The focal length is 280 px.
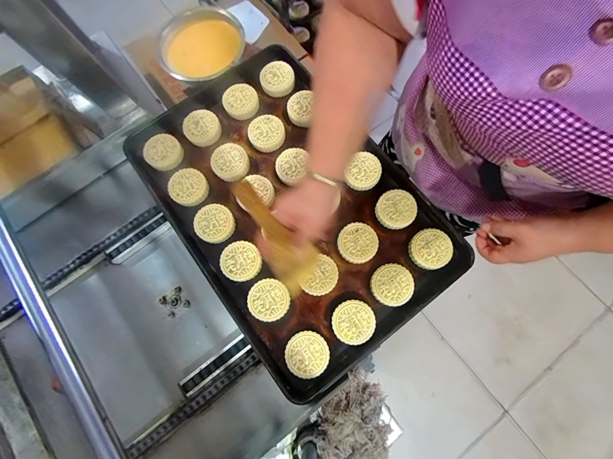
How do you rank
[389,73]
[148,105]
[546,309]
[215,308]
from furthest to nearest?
[546,309], [148,105], [215,308], [389,73]

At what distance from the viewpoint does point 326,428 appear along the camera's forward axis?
45.8 centimetres

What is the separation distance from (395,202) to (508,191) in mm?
177

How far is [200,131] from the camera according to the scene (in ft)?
1.86

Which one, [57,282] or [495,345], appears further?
[495,345]

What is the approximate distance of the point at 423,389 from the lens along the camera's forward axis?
1081 millimetres

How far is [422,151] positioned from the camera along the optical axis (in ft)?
2.01

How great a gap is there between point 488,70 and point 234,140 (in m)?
0.47

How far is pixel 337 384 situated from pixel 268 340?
0.439 feet

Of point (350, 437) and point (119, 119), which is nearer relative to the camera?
point (350, 437)

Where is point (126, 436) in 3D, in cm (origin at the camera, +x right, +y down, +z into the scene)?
(-30.2, 34.8, 47.8)

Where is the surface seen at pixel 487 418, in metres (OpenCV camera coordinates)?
(0.658, 0.688, 1.033)

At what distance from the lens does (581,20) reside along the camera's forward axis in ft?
0.55

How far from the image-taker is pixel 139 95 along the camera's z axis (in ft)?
2.56

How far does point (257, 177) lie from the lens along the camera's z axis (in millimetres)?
542

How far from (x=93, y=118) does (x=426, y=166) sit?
74.7 centimetres

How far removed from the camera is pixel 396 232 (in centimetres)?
52.9

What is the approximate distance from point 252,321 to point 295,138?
0.36 metres

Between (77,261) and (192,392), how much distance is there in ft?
1.10

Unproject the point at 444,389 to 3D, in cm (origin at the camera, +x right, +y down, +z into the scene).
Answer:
(52.1, 60.6, 107.4)

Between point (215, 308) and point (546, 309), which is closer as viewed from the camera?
point (215, 308)

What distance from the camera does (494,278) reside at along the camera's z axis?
119.2 centimetres

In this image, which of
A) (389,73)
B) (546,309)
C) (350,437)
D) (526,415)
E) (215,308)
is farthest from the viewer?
(546,309)
